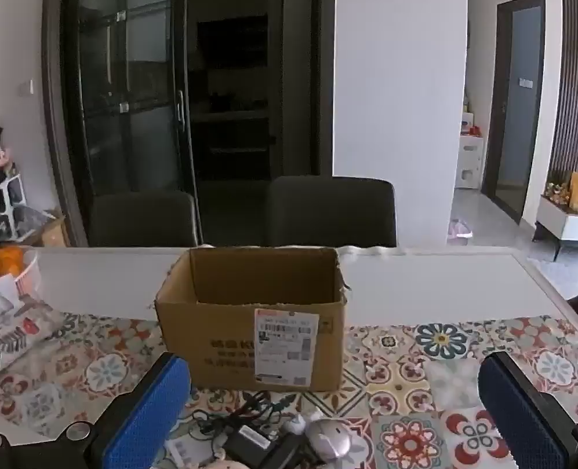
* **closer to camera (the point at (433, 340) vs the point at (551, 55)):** The point at (433, 340).
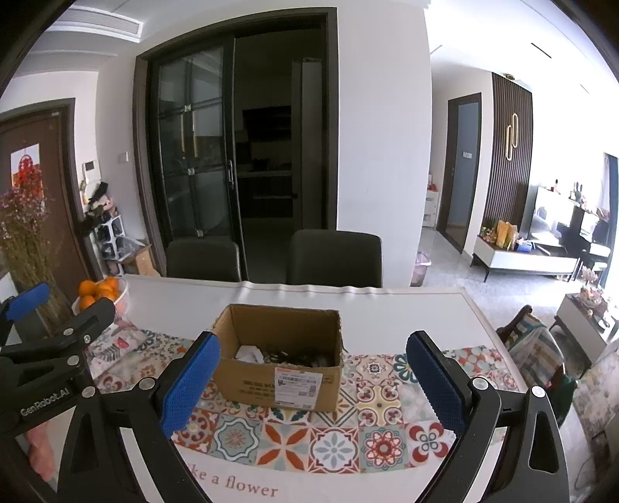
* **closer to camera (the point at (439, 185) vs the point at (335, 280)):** The point at (335, 280).
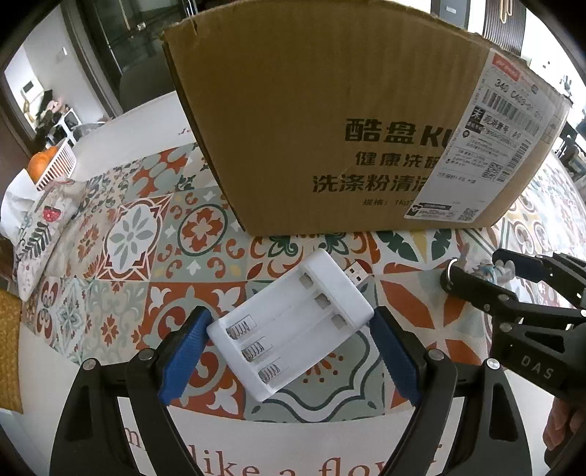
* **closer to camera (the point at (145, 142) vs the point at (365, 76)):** The point at (365, 76).
